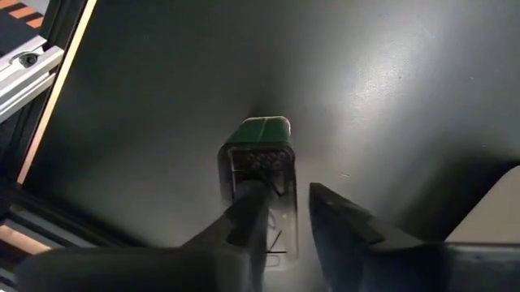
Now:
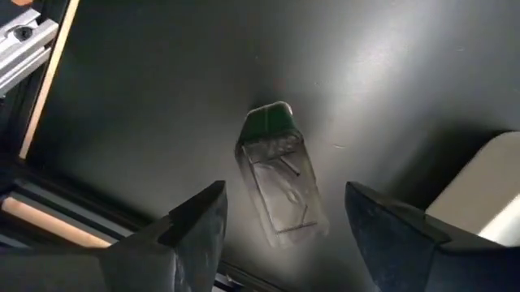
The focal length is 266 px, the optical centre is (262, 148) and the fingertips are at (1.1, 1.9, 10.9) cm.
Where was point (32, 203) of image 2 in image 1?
[25, 231]
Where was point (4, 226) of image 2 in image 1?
[2, 256]
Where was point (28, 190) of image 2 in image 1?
[23, 217]
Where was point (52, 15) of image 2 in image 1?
[58, 41]
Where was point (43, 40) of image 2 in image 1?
[47, 66]
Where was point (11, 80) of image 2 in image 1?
[12, 107]
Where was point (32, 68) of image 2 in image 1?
[35, 94]
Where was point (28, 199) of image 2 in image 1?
[22, 227]
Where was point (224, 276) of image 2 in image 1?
out of view
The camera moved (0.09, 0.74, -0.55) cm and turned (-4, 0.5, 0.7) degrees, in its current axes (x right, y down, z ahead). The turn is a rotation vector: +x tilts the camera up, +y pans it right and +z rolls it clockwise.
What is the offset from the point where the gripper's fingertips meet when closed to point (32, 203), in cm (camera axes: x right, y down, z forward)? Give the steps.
Match in image 1: (25, 231)
Lens distortion: small
Without the rotation = (25, 231) rotated by (4, -0.5, -0.7) degrees = (26, 214)
Disparity in y = 214 - 203 = 11 px
Pixels from centre = 214 - 148 = 66 px
Depth = (focal length * move down - pixels from centre * move ahead) / disparity = (266 * 0.74 - 66 * (-0.55)) / 11 = (196.84 - (-36.3)) / 11 = 233.14 / 11 = 21.2 cm
Right of the camera: about -18.6 cm
Down from the camera: about 4.5 cm
Offset = (right, down, depth) - fingertips = (-18.6, 4.5, 21.2) - (1.1, 1.9, 10.9) = (-19.7, 2.6, 10.3) cm
If I closed now, would that point be between the fingertips? no
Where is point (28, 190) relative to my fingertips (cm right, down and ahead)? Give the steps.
Match in image 1: (23, 217)
Lens distortion: small
Without the rotation = (23, 217) rotated by (4, -0.5, -0.7) degrees = (23, 201)
Disparity in y = 201 - 190 = 11 px
Pixels from centre = 201 - 148 = 53 px
Depth = (focal length * move down - pixels from centre * move ahead) / disparity = (266 * 0.74 - 53 * (-0.55)) / 11 = (196.84 - (-29.15)) / 11 = 225.99 / 11 = 20.5 cm
Right of the camera: about -18.3 cm
Down from the camera: about 3.3 cm
Offset = (right, down, depth) - fingertips = (-18.3, 3.3, 20.5) - (1.1, 1.9, 10.9) = (-19.4, 1.4, 9.6) cm
If I closed now, would that point be between the fingertips? no
